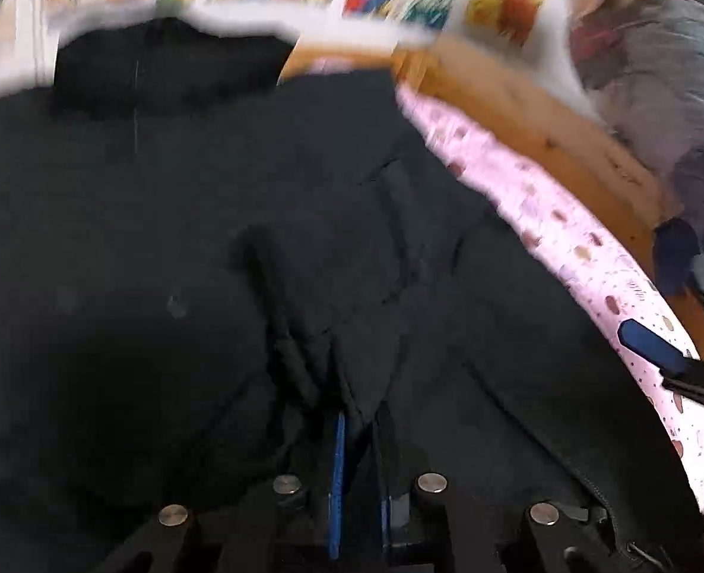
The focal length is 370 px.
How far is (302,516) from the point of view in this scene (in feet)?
0.219

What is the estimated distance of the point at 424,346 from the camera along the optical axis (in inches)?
8.36

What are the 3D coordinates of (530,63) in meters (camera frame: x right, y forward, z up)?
(0.513, 0.837, 0.666)

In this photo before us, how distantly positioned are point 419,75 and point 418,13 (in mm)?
157

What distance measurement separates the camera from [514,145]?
1.795 feet

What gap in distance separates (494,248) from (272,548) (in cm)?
27.5

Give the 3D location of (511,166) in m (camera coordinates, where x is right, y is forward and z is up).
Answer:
(0.185, 0.385, 0.144)

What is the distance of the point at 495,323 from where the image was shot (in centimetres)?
23.8

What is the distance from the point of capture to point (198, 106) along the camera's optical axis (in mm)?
302

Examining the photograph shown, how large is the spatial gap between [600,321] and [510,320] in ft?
0.323

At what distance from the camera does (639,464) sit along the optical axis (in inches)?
6.45

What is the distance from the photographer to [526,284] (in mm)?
266

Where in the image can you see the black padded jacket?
(136,238)

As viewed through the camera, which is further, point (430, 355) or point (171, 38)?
point (171, 38)

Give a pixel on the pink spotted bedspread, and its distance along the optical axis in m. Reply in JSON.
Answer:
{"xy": [557, 216], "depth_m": 0.336}

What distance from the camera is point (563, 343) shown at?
233 millimetres

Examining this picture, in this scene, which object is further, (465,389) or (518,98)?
(518,98)

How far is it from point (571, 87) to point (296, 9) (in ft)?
3.161

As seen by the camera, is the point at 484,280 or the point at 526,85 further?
the point at 526,85
